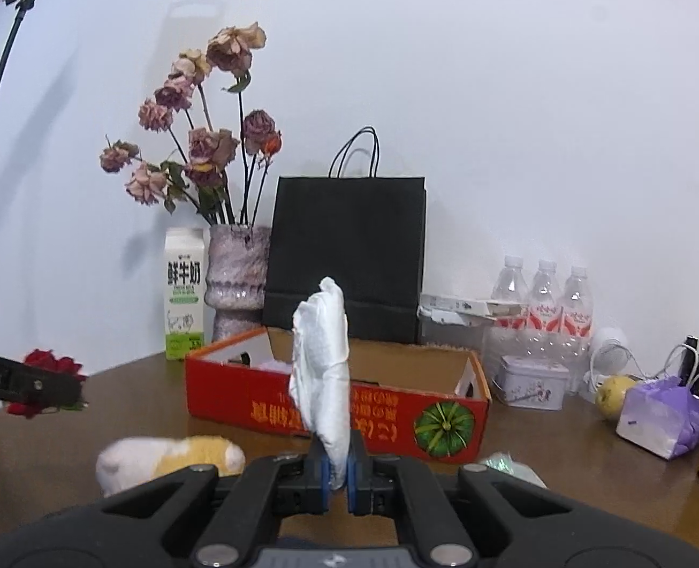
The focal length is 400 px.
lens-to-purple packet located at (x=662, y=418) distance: 358 mm.
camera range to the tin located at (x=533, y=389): 526 mm.
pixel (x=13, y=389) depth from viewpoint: 116 mm.
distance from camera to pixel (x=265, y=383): 384 mm.
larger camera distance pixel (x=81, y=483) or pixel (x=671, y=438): Pixel (x=671, y=438).
